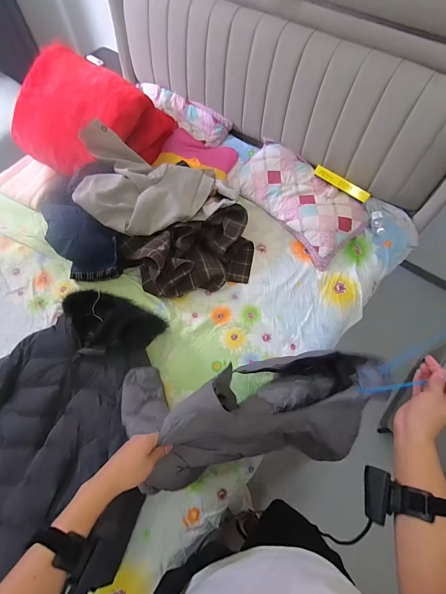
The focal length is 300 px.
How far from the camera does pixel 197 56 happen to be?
4.885 ft

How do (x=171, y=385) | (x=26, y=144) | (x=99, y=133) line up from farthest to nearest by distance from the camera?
(x=26, y=144), (x=99, y=133), (x=171, y=385)

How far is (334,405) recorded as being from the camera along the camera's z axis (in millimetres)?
614

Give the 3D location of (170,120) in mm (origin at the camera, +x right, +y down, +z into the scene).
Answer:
(-263, -880, 1490)

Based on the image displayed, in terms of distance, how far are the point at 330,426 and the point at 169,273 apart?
2.564ft

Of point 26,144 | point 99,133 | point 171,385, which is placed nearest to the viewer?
point 171,385

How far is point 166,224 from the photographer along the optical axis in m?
1.237

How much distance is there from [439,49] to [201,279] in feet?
3.797

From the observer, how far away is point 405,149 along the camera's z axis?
123.0 cm

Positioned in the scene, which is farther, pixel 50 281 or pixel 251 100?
pixel 251 100

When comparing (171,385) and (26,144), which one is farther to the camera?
(26,144)

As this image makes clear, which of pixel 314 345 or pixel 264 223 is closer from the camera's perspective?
pixel 314 345

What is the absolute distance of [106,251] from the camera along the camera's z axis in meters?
1.208

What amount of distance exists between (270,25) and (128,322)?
1.331 metres

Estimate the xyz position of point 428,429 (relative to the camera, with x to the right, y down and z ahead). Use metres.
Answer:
(0.312, 0.200, 0.453)

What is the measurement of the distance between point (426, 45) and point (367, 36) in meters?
0.199

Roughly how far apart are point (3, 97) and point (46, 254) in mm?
1636

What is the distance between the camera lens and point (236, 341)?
114.1 cm

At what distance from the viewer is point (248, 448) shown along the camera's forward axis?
60.0cm

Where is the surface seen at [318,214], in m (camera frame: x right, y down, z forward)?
(0.410, -0.355, 1.290)

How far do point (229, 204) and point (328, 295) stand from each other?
0.572m

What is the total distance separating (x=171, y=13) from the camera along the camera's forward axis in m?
1.433

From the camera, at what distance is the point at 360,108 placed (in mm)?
1227
